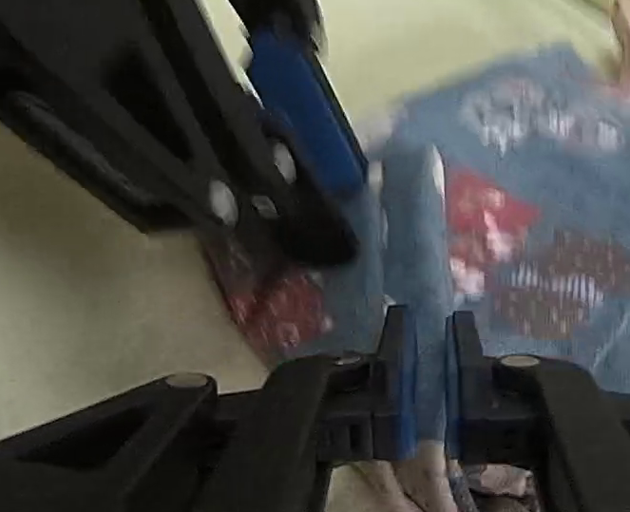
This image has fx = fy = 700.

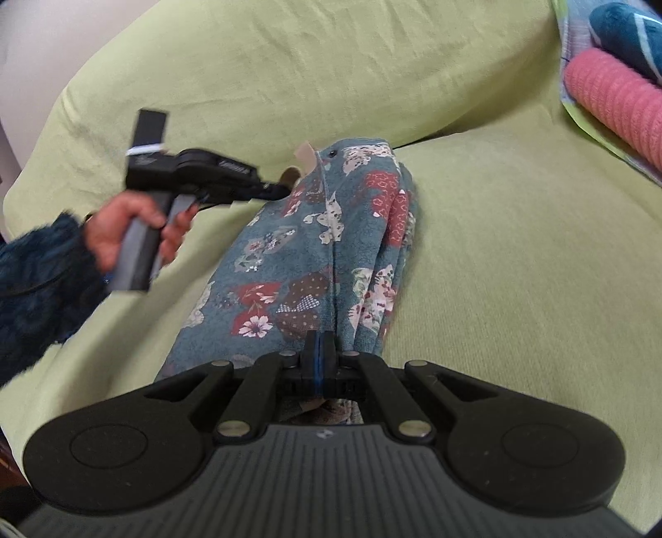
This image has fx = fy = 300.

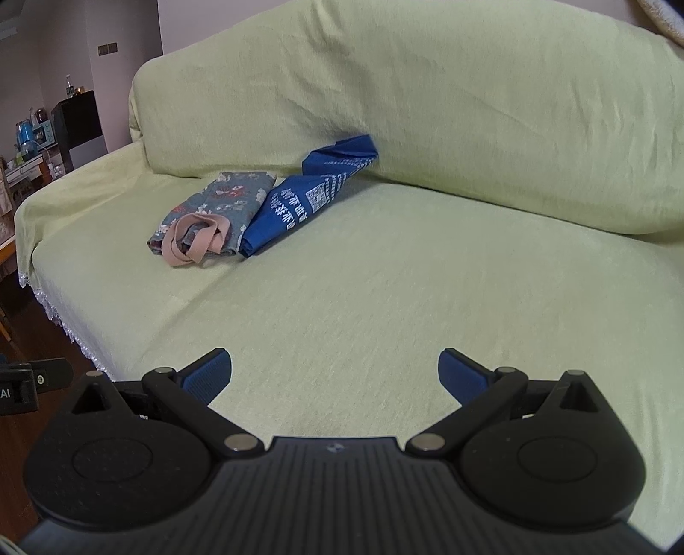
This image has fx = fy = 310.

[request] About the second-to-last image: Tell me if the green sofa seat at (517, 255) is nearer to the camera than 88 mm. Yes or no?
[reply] No.
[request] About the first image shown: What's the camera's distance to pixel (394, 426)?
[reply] 100 mm.
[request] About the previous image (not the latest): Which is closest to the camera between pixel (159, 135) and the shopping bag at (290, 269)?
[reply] The shopping bag at (290, 269).
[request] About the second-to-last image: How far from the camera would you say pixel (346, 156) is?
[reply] 257 mm.
